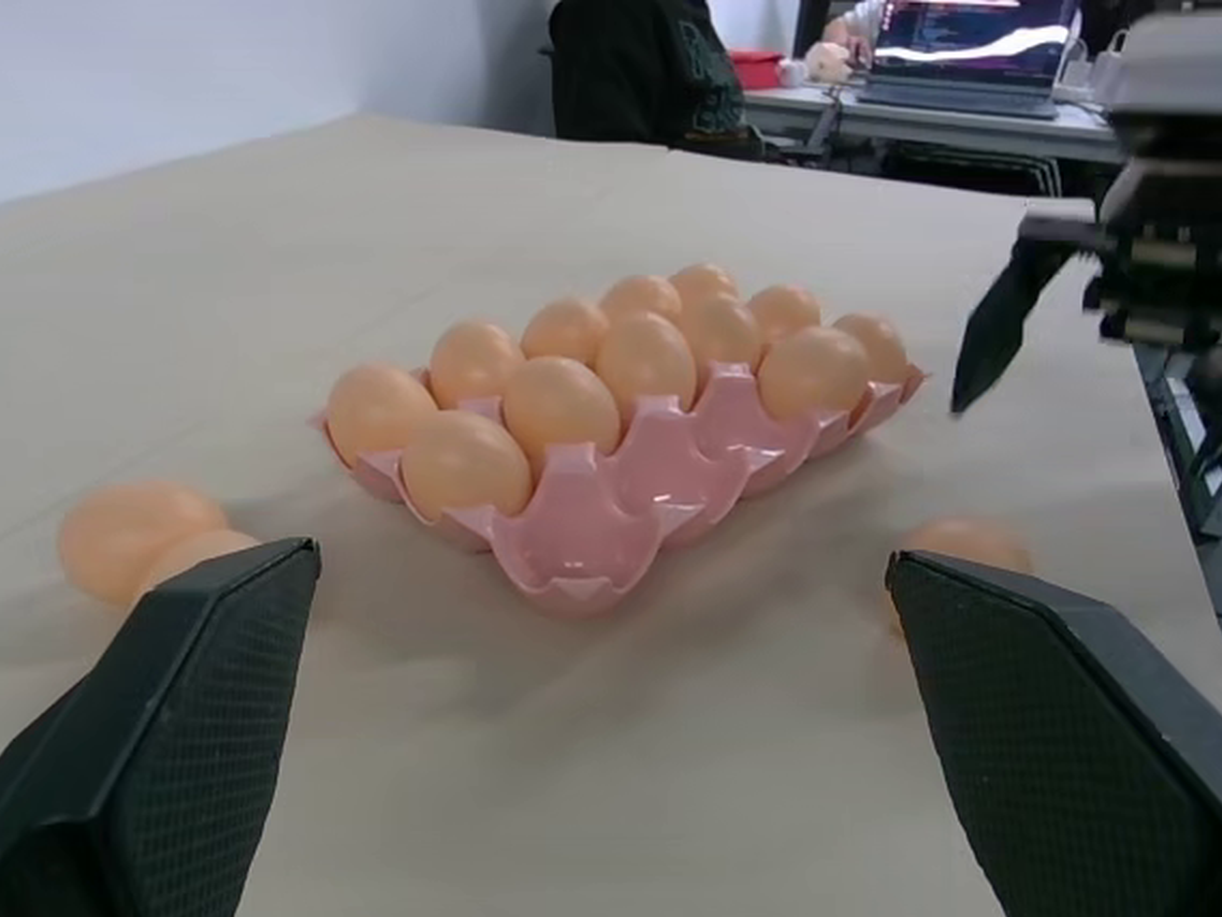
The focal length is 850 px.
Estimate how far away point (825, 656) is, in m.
0.257
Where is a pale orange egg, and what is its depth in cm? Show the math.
Location: (462, 462)
Edges: (402, 469), (527, 460)
Span in pixels = √((527 − 402)² + (469 − 460)²) = 125 px
Physical span ≈ 3.8 cm
Depth = focal length × physical span / span in pixels = 850 × 3.8 / 125 = 25.8 cm
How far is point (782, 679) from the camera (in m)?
0.249
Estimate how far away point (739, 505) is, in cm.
33.5
